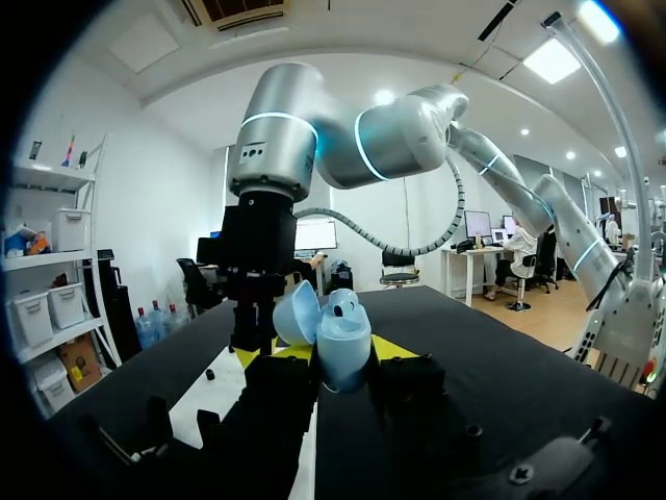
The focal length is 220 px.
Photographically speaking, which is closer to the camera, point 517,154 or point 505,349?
point 505,349

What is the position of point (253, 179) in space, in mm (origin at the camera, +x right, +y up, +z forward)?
(-87, 72, 190)

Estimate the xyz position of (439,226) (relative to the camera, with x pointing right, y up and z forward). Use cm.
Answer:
(129.4, 37.1, 274.1)

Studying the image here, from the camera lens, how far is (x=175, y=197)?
2022mm

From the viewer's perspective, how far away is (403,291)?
2.142ft

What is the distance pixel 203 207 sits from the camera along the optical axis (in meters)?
2.653

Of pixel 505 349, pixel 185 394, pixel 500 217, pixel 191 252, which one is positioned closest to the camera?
pixel 185 394

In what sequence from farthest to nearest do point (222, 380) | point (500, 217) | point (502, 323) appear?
1. point (500, 217)
2. point (502, 323)
3. point (222, 380)

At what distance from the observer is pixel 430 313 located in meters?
0.439

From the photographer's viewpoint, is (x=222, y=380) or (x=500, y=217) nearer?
(x=222, y=380)

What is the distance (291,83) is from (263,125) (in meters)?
0.071

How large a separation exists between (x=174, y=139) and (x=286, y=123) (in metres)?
2.899

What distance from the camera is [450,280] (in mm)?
2582

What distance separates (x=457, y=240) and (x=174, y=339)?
2996 mm

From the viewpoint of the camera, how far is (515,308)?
6.098ft

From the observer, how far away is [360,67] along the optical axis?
56.46 inches

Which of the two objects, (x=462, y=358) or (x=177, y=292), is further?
(x=177, y=292)

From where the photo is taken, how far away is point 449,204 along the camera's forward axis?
2703mm

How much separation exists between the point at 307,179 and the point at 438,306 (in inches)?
16.36

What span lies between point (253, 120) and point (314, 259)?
2039 mm

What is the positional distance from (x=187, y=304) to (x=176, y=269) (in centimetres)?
46.9

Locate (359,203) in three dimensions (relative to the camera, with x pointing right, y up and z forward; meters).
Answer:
(0.211, 0.665, 2.836)

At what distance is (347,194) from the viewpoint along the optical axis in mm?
2835
